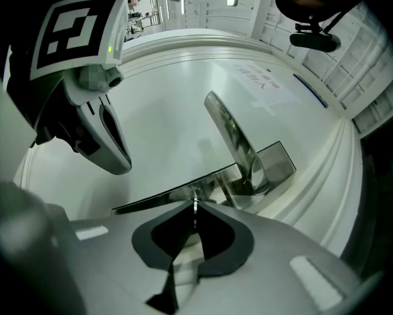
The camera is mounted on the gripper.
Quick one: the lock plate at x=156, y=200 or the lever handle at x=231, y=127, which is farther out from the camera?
The lock plate
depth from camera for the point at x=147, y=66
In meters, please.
0.291 m
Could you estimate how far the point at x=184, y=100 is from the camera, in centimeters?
20.3 cm
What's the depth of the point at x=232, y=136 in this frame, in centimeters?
9.8 cm
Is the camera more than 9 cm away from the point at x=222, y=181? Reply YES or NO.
YES
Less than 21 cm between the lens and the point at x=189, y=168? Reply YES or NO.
YES
